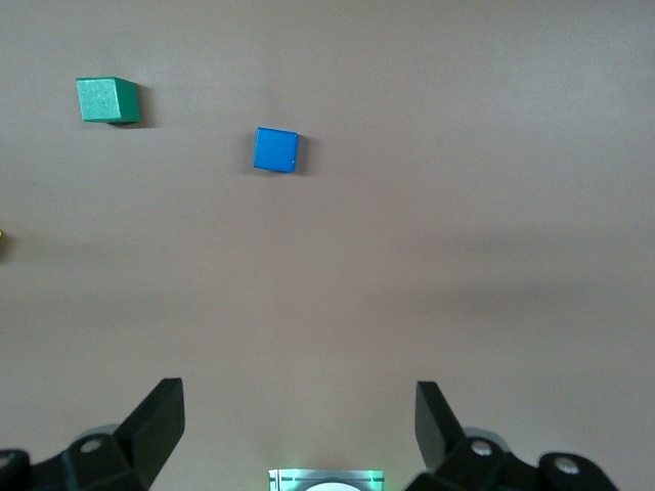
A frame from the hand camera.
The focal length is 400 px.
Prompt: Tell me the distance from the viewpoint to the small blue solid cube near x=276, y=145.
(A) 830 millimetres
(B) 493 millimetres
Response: B

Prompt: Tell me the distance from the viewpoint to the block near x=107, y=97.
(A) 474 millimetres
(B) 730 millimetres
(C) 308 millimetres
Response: A

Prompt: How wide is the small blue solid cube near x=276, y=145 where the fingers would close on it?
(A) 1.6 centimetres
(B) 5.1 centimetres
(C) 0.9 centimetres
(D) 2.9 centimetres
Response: B

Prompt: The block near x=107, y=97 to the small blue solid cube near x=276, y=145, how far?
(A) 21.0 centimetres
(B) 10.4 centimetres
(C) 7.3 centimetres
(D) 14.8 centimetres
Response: A

